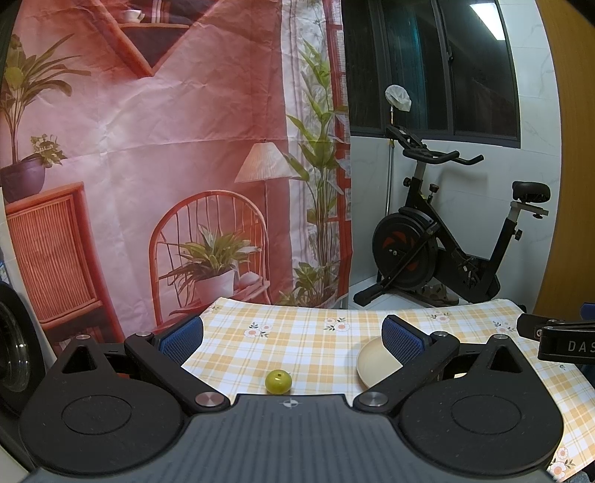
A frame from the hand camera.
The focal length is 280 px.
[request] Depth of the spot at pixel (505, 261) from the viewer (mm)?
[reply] 1254
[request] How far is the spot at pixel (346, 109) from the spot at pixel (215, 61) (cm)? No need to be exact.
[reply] 65
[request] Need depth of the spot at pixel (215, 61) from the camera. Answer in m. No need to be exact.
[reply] 0.63
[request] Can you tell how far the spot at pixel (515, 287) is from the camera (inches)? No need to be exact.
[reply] 48
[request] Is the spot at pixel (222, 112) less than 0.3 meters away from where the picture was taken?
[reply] no
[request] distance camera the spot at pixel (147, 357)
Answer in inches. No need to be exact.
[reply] 3
